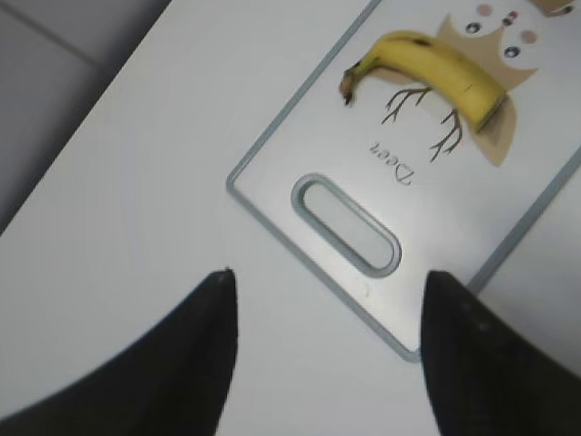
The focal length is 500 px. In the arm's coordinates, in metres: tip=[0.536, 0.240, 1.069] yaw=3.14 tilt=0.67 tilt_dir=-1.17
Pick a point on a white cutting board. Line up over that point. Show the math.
White cutting board: at (451, 208)
Going straight down, the gripper lands at: (437, 308)
Error right in the picture ≈ 0.015 m
Error up in the picture ≈ 0.078 m
Picture right, in the arm's axes = (cos(yaw), sin(yaw)) = (cos(3.14), sin(3.14)) = (-1.000, 0.002)
Picture up, in the arm's axes = (-sin(yaw), cos(yaw)) = (-0.002, -1.000)
Move = error right * picture right + error up * picture up = 0.015 * (-1.000, 0.002) + 0.078 * (-0.002, -1.000) = (-0.015, -0.078) m
Target = tip + move = (0.536, 0.240) + (-0.015, -0.078) = (0.521, 0.162) m
Distance to move = sqrt((-0.015)^2 + (-0.078)^2) = 0.079 m
Lined up before the move (within 0.02 m)? 0.079 >= 0.02, so no
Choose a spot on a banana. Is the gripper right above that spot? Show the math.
Banana: at (416, 54)
Going straight down, the gripper lands at: (437, 308)
Error right in the picture ≈ -0.003 m
Error up in the picture ≈ 0.196 m
Picture right, in the arm's axes = (cos(yaw), sin(yaw)) = (cos(3.14), sin(3.14)) = (-1.000, 0.002)
Picture up, in the arm's axes = (-sin(yaw), cos(yaw)) = (-0.002, -1.000)
Move = error right * picture right + error up * picture up = -0.003 * (-1.000, 0.002) + 0.196 * (-0.002, -1.000) = (0.003, -0.196) m
Target = tip + move = (0.536, 0.240) + (0.003, -0.196) = (0.539, 0.044) m
Distance to move = sqrt(0.003^2 + (-0.196)^2) = 0.196 m
Lined up (within 0.02 m)? 0.196 >= 0.02, so no
